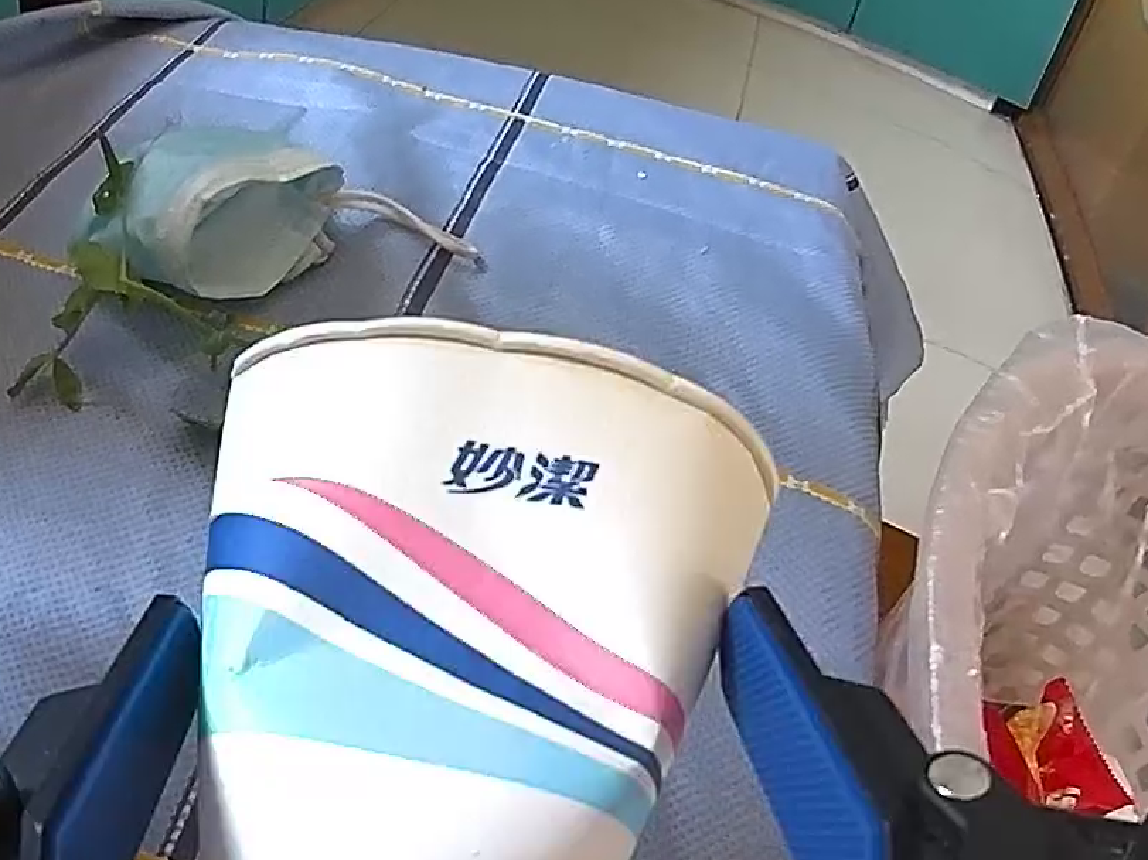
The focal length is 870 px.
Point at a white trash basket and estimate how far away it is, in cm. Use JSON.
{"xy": [1128, 533], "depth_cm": 27.0}
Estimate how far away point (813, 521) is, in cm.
23.0
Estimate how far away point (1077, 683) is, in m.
0.31
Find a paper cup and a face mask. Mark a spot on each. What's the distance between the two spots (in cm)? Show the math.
Paper cup: at (476, 559), depth ≈ 10.8 cm
Face mask: at (224, 214), depth ≈ 23.4 cm
Offset across the image ≈ 9.8 cm
Depth offset = 23.4 − 10.8 = 12.6 cm
Straight-line distance = √(offset across the image² + depth offset²) = √(9.8² + 12.6²) = 16.0 cm
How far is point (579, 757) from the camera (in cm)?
9.3
